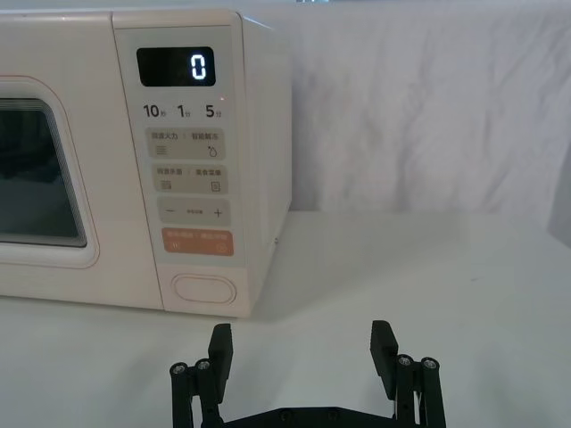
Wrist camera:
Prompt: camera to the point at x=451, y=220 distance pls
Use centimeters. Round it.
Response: 52 cm

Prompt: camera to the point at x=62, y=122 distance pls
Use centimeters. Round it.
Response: 26 cm

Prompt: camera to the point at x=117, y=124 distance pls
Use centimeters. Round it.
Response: 25 cm

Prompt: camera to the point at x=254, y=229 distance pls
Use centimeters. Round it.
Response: 29 cm

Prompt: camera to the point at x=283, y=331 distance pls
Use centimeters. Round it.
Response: 31 cm

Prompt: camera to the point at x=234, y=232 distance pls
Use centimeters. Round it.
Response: 27 cm

